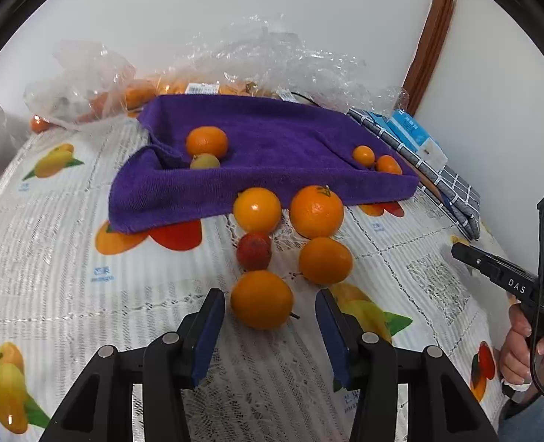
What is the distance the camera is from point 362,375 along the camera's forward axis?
58mm

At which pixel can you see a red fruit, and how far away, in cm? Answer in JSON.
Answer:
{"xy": [254, 250], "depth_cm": 13.7}

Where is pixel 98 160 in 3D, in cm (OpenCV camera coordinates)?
(-18.5, -6.9, 18.6)

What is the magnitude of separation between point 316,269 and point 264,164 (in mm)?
135

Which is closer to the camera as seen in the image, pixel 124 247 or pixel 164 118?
pixel 124 247

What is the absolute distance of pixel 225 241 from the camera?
15.8 centimetres

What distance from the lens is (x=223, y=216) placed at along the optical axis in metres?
0.17

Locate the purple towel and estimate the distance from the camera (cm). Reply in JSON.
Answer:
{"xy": [274, 146], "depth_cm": 27.0}

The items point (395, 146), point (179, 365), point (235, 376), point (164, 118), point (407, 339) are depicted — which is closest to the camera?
point (179, 365)

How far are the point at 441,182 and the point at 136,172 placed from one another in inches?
16.01

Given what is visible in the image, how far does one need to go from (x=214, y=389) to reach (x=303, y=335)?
0.06 m

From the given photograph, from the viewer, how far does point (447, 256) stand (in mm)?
222

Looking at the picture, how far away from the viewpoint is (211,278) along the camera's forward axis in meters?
0.13

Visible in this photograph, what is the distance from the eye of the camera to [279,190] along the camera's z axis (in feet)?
0.58

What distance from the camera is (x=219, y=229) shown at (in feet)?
0.54

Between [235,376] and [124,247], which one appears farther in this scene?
[124,247]

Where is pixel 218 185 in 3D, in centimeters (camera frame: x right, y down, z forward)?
(-3.7, -2.5, 15.5)

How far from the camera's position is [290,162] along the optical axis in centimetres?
25.2

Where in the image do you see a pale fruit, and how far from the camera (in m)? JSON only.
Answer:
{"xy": [204, 161], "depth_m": 0.173}

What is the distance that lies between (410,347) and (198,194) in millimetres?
190
